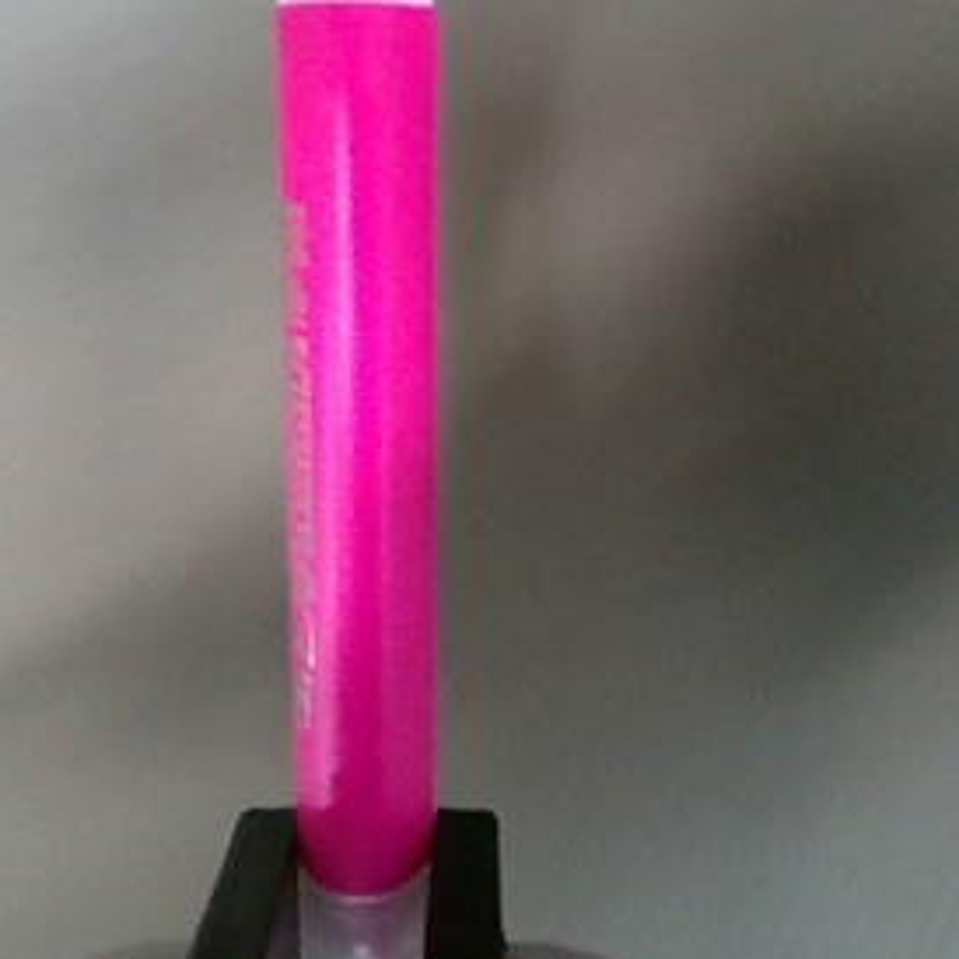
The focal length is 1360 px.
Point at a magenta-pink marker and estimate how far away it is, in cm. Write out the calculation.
Location: (355, 15)
Endpoints: (288, 416), (435, 416)
Apparent size = 435 - 288 = 147 px
Actual size ~ 1.4 cm
Distance = focal length * actual size / apparent size = 1360 * 1.4 / 147 = 13.0 cm
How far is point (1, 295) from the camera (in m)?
0.176
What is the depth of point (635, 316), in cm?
17.9
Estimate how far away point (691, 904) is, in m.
0.211
